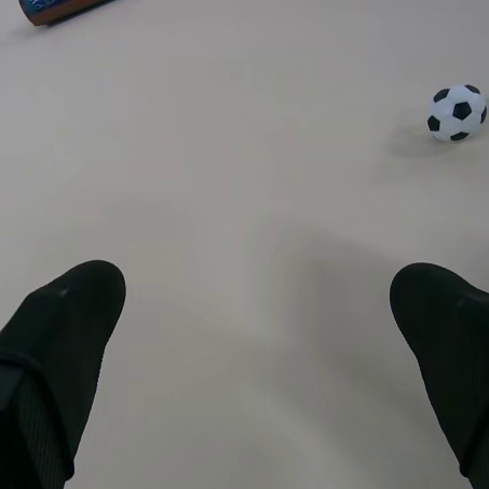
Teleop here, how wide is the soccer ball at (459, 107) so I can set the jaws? Around 2.3 cm.
